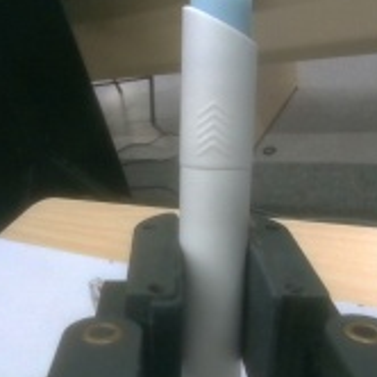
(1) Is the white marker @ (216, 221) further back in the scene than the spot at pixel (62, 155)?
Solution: nope
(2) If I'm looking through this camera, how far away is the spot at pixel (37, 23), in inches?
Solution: 48.6in
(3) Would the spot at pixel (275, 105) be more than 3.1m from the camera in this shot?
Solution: nope
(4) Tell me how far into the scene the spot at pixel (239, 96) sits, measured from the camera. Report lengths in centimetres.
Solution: 8.2cm
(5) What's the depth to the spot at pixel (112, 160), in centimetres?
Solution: 143.7cm
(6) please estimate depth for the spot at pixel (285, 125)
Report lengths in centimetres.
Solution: 199.7cm
